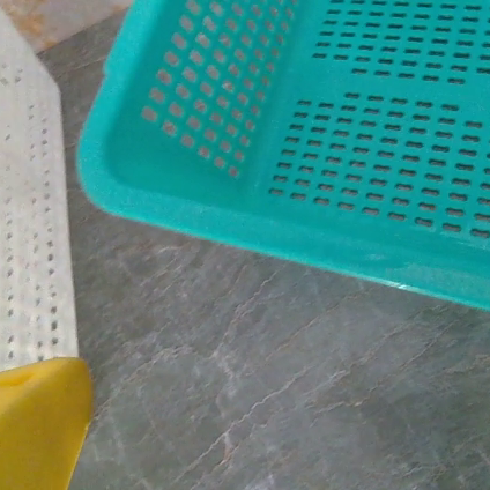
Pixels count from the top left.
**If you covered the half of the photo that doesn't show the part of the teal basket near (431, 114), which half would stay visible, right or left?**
right

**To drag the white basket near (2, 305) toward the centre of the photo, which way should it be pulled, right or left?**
right

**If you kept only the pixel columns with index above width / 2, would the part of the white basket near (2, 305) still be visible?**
no

